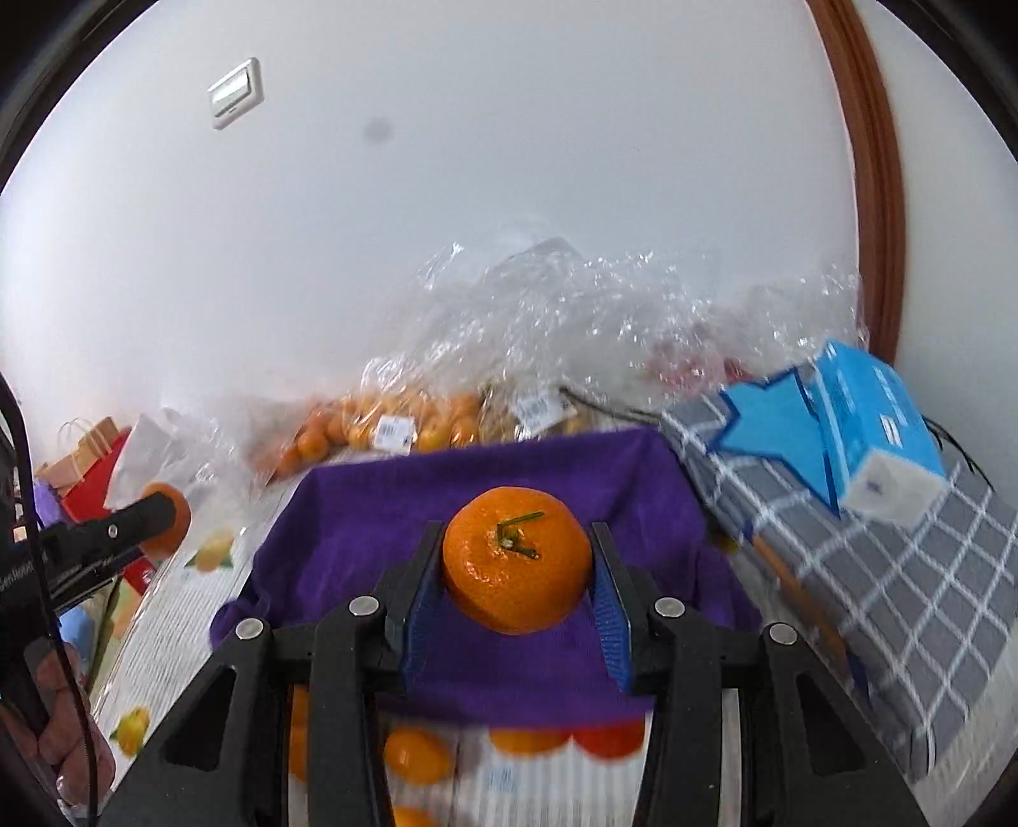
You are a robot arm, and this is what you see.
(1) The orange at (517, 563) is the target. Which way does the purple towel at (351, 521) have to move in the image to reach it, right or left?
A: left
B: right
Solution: B: right
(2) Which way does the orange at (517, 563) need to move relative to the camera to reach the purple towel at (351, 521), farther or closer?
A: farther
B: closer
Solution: A: farther
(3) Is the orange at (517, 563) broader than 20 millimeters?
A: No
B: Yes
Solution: B: Yes
